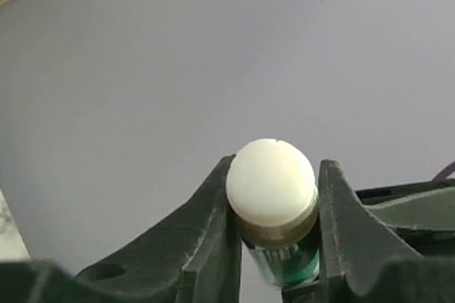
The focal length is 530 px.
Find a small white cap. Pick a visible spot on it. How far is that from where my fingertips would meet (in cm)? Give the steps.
Where the fingertips would meet: at (281, 169), depth: about 14.9 cm
Small white cap: at (269, 180), depth: about 11.5 cm
Forward = object depth - fingertip depth = 11.5 - 14.9 = -3.4 cm
Right of the fingertips: about -0.1 cm
Down from the fingertips: about -0.2 cm
Total distance = sqrt(forward^2 + right^2 + down^2) = sqrt((-3.4)^2 + (-0.1)^2 + (-0.2)^2) = 3.4 cm
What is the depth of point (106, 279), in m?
0.07
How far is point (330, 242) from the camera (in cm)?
8.7
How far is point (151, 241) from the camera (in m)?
0.09
